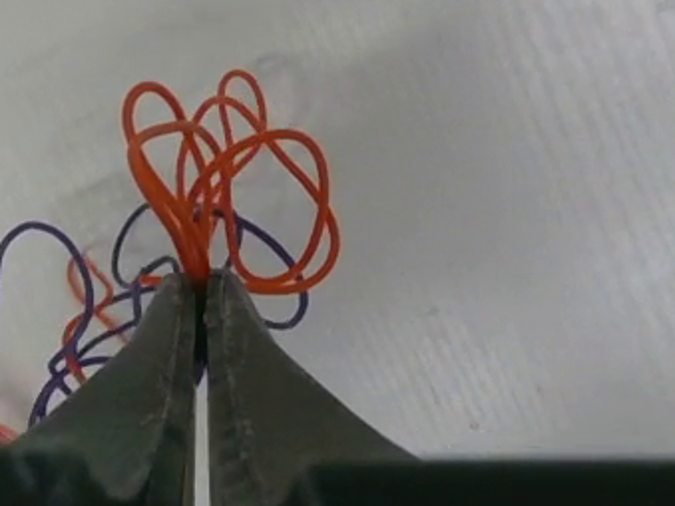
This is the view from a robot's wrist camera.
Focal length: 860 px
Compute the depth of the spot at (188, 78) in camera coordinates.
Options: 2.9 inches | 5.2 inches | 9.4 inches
9.4 inches
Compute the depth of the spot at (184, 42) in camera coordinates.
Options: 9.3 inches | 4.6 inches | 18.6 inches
9.3 inches
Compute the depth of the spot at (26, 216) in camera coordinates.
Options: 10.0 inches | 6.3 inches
10.0 inches
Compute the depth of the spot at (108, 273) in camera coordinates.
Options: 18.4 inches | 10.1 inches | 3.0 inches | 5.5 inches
10.1 inches
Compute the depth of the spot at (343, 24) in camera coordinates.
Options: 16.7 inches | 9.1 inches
9.1 inches
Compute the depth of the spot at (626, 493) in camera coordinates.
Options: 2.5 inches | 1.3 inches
1.3 inches
